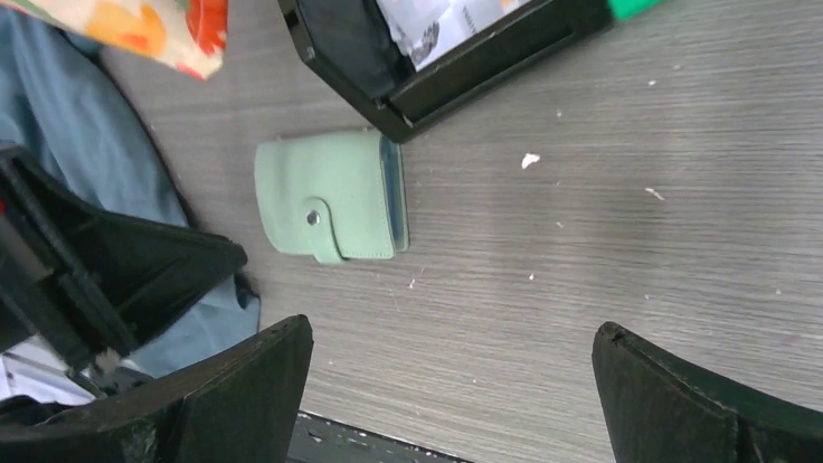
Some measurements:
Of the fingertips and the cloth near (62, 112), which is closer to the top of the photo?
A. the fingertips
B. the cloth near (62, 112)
B.
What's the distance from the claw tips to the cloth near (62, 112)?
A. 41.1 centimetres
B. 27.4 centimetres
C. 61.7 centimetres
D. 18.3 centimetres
A.
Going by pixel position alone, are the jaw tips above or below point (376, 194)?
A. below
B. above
A.
